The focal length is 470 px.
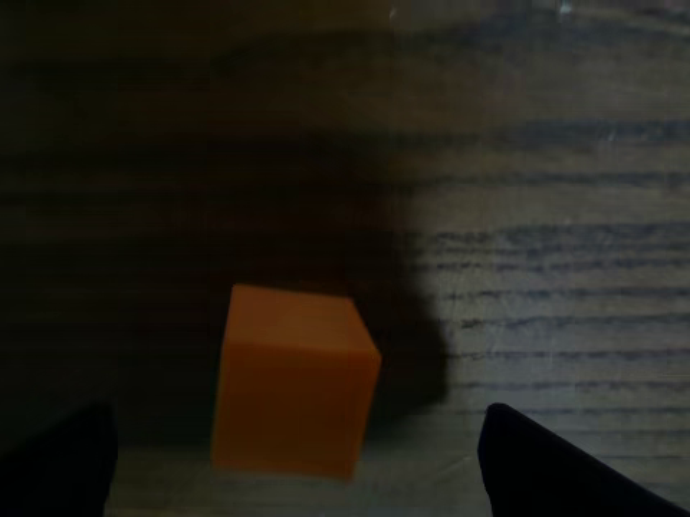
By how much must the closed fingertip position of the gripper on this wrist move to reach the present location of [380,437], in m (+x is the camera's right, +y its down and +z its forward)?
(0.019, 0.007, 0.017)

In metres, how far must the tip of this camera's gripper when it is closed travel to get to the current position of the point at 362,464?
0.03

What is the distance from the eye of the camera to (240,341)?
0.07m

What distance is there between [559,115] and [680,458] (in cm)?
9.6

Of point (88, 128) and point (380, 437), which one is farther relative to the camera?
point (380, 437)

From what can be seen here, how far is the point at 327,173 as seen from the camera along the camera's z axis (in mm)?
93

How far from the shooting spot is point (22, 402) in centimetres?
9.5

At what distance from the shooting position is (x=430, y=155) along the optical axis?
0.10 metres

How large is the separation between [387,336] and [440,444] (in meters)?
0.03

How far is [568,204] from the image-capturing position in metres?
0.10

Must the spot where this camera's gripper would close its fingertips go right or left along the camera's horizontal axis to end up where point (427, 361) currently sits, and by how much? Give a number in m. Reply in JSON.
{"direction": "right", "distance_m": 0.029}

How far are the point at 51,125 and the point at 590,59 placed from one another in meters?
0.10

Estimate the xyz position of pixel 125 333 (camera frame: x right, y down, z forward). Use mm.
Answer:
(-47, 16, 95)

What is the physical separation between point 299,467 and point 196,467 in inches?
1.68

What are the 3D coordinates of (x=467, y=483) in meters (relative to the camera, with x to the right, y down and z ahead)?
(0.031, 0.057, 0.121)

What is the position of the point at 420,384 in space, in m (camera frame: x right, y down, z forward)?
(0.017, 0.029, 0.110)

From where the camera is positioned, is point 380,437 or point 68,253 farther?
point 380,437

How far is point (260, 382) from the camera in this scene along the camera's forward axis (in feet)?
0.24

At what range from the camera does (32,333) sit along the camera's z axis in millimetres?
91

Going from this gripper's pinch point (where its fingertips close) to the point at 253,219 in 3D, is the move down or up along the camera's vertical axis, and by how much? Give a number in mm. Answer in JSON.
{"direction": "up", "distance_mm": 44}

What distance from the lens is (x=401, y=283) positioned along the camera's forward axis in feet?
0.34

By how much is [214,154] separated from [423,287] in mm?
52

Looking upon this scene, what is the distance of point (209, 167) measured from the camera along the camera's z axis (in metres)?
0.09

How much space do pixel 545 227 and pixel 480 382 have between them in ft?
0.13
